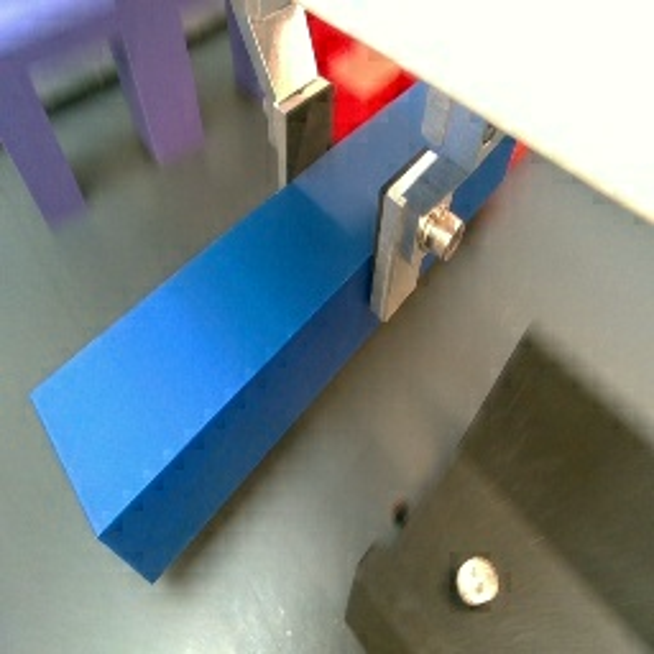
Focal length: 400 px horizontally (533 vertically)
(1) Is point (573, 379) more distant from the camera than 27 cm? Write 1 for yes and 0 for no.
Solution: 0
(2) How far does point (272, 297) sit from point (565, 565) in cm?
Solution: 11.3 cm
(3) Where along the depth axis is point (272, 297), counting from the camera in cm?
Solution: 12.9 cm
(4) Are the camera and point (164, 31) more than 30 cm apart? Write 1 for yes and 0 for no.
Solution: 0
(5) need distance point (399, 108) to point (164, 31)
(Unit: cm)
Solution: 12.1 cm
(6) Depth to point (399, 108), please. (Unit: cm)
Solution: 18.3 cm
